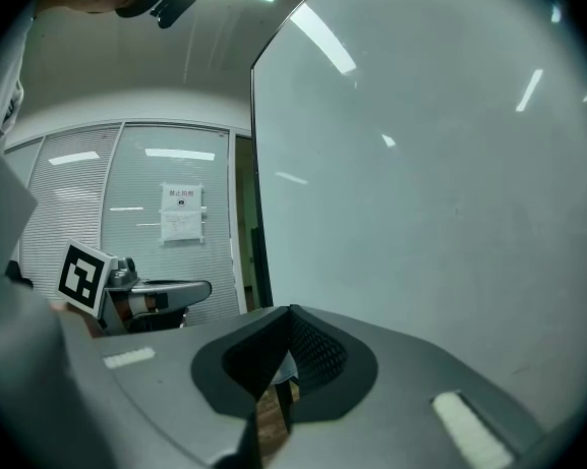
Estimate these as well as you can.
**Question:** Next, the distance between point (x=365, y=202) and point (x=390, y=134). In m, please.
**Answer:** 0.069

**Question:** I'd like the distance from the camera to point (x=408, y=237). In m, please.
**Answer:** 0.112

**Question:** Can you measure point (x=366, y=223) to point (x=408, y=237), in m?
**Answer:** 0.041

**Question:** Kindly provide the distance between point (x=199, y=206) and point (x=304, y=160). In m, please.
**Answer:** 1.227

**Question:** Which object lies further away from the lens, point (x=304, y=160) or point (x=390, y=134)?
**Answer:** point (x=304, y=160)

